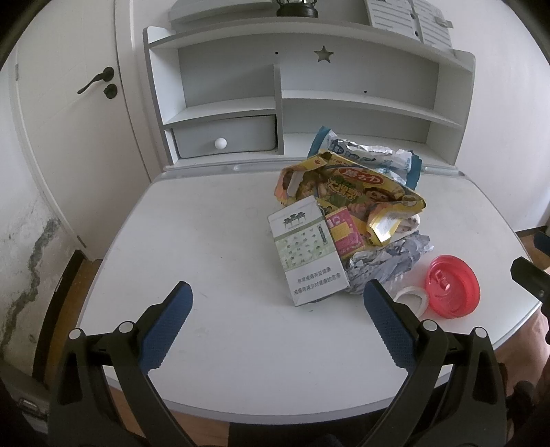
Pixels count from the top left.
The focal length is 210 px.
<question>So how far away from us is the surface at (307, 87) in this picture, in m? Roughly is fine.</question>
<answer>It's about 0.45 meters away.</answer>
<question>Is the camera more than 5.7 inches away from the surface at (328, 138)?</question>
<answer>Yes</answer>
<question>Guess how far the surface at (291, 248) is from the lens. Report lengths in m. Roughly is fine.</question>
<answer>I'd estimate 0.21 meters.</answer>
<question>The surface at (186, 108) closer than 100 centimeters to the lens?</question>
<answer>Yes</answer>
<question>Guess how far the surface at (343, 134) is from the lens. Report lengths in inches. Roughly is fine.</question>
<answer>Around 21 inches.</answer>
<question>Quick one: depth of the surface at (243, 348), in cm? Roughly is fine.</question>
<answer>Its depth is about 17 centimeters.</answer>
